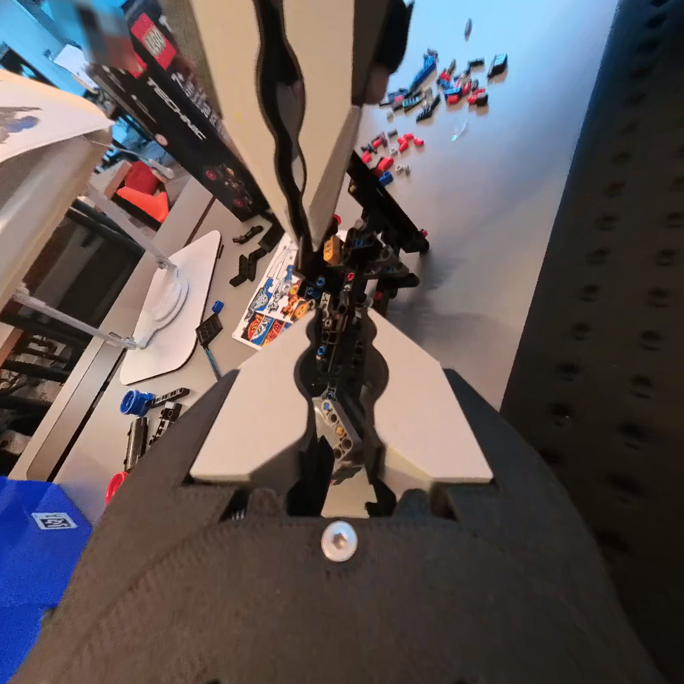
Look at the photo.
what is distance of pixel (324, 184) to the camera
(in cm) Roughly 12.9cm
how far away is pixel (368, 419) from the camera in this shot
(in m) Roughly 0.076m
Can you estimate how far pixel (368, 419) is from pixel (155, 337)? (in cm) Roughly 42.2cm
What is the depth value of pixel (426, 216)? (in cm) Roughly 24.2cm
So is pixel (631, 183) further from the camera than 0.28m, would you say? No
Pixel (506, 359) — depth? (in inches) Roughly 6.7in
